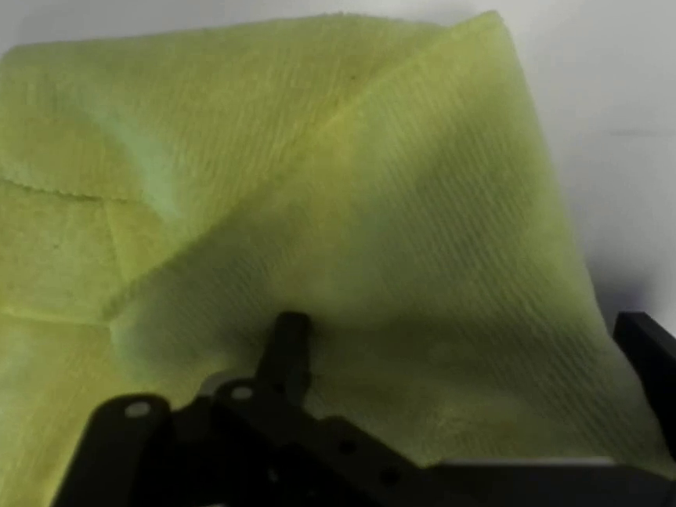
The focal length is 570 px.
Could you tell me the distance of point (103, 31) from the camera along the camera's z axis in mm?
162

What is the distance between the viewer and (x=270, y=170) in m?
0.14

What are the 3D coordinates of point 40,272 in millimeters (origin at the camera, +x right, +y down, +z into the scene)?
(-85, 5, 166)

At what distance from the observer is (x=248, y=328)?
15.1 cm

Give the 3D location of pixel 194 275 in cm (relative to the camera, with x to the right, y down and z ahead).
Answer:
(-3.7, 0.6, 14.9)

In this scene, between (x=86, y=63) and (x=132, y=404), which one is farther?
(x=86, y=63)

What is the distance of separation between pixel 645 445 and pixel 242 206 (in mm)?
108

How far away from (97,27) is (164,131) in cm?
4.5

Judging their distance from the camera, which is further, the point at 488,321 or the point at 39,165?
the point at 39,165

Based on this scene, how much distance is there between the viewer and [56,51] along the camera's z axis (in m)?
0.15

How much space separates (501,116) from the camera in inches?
5.09

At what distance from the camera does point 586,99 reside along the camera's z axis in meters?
0.15

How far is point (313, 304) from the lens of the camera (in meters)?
0.15

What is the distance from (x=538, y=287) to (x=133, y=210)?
10.7 cm

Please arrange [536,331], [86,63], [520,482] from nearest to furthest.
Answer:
[520,482] → [536,331] → [86,63]

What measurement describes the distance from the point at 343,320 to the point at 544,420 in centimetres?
5.3

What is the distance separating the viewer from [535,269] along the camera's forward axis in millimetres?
127

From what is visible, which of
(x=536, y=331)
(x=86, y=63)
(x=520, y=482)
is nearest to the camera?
(x=520, y=482)

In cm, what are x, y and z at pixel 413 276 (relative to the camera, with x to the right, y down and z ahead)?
(1.8, 0.5, 13.6)

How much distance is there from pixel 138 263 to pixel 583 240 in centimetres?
12.4

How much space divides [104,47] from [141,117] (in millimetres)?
25

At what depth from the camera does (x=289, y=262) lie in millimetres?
145
